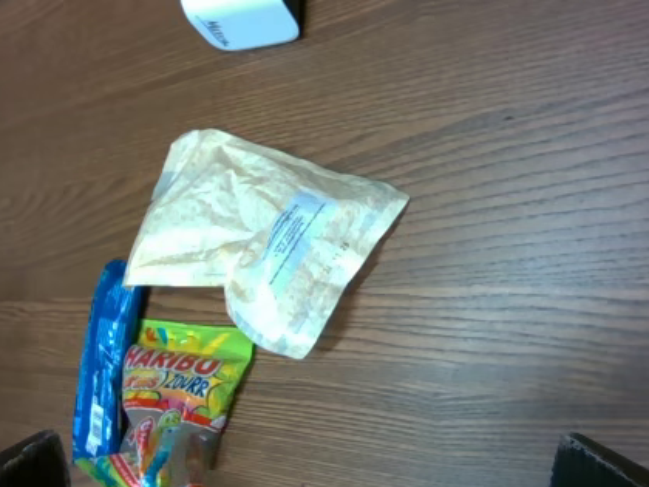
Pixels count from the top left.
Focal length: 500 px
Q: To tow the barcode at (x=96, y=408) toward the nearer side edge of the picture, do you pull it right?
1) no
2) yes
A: 1) no
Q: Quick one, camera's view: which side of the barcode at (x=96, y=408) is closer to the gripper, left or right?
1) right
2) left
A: 1) right
